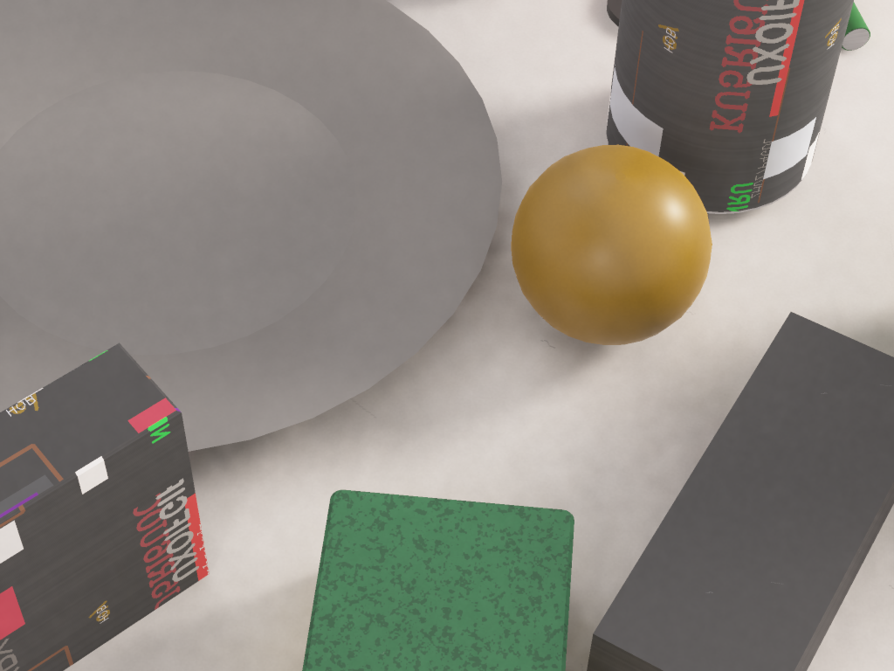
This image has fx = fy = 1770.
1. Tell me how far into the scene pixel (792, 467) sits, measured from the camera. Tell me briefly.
Roughly 17.4 inches.
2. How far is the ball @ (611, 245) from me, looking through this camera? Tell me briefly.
18.7 inches.
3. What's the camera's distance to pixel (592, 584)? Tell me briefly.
18.5 inches or so.
